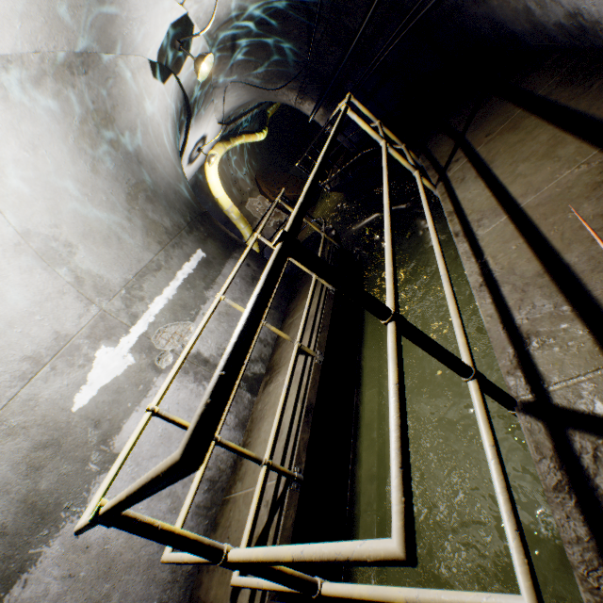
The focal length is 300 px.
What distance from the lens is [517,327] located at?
1.51 metres

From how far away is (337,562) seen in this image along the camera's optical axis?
2.46ft

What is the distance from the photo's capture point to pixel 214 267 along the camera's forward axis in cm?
515

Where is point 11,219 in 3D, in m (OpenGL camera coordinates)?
(-2.84, 0.81, -2.96)

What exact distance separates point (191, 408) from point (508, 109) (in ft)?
15.0

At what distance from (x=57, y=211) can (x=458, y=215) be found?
414cm

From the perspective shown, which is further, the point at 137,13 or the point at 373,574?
the point at 137,13

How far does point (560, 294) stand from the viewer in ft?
4.67

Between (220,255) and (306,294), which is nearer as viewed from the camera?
(306,294)

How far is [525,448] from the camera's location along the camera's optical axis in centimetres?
208

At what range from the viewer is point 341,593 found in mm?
1202

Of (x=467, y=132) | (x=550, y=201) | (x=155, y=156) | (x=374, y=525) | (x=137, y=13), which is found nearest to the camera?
(x=550, y=201)

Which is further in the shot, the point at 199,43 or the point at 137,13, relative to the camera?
the point at 199,43

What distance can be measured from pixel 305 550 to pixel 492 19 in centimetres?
480

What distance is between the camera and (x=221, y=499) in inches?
131

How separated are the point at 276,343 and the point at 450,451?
2.97 metres

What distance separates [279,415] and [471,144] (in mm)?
3232

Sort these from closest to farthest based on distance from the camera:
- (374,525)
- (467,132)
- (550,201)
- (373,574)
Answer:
(550,201)
(373,574)
(374,525)
(467,132)

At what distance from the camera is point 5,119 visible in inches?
110

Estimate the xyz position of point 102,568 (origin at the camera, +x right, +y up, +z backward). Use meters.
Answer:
(-1.67, -2.24, -2.53)

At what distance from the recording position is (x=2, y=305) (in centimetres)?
282

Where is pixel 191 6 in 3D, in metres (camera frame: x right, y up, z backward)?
(-1.65, 4.45, -4.54)

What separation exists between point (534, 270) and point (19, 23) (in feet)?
13.8
